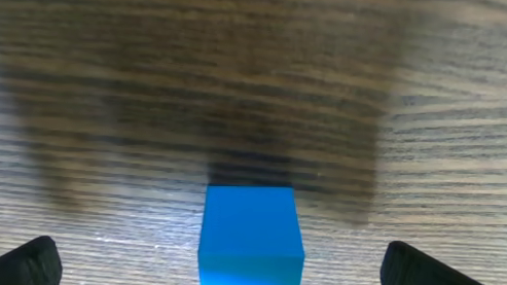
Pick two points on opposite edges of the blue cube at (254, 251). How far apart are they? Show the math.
True span ≈ 2.5 cm
Edge pixels: (198, 250), (303, 253)
Span in pixels = sqrt((303 - 198)^2 + (253 - 250)^2) = 105 px
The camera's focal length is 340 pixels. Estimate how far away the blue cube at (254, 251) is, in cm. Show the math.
Depth = focal length * true span / span in pixels = 340 * 2.5 / 105 = 8.1 cm
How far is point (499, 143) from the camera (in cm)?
9.1
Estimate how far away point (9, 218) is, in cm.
11.5
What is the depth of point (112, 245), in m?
0.12
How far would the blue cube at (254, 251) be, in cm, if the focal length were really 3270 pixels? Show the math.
Depth = focal length * true span / span in pixels = 3270 * 2.5 / 105 = 77.9 cm
